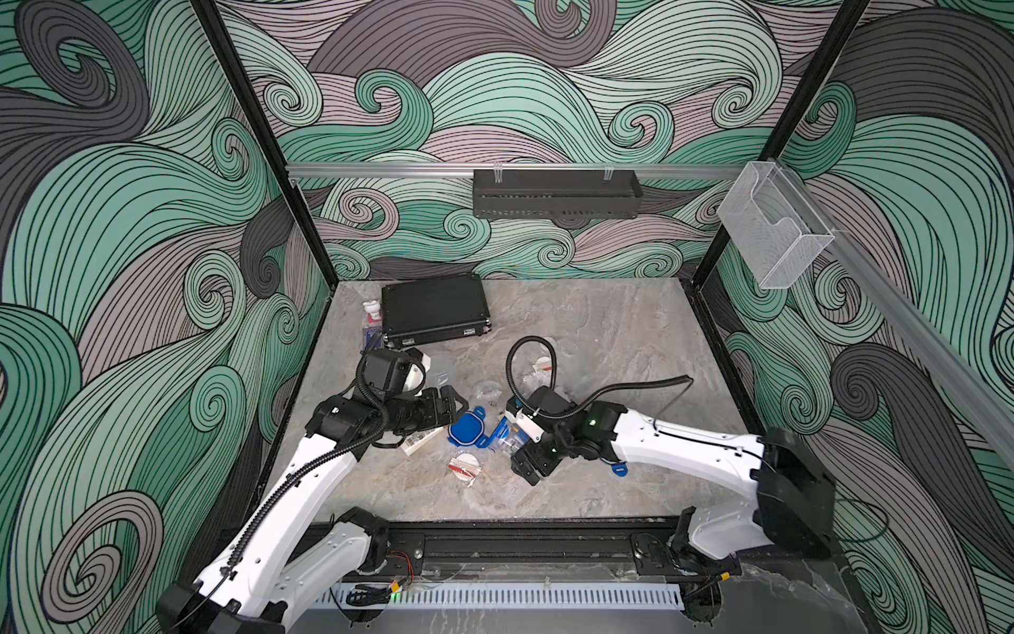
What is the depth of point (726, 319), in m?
1.139
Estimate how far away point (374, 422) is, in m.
0.517
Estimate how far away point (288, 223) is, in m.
1.029
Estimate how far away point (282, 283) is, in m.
1.004
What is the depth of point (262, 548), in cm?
40.5
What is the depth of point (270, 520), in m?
0.423
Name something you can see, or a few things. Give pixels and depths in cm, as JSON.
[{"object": "white pink small bottle", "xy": [375, 320], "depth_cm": 110.8}, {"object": "black ribbed case", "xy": [442, 308], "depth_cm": 108.0}, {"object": "round red white packet", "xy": [465, 466], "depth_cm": 86.0}, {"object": "white perforated cable duct", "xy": [619, 593], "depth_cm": 71.4}]
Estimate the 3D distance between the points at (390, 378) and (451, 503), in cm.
39.6
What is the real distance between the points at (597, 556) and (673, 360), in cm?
53.7
